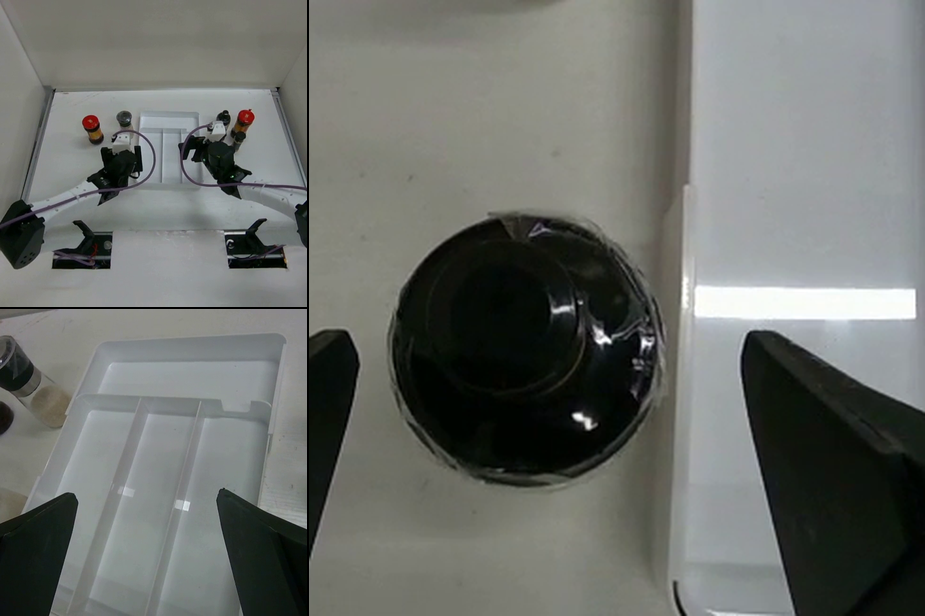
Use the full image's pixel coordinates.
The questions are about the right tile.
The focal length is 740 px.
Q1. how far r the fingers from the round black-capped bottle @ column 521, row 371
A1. Around 2 centimetres, I'd say.

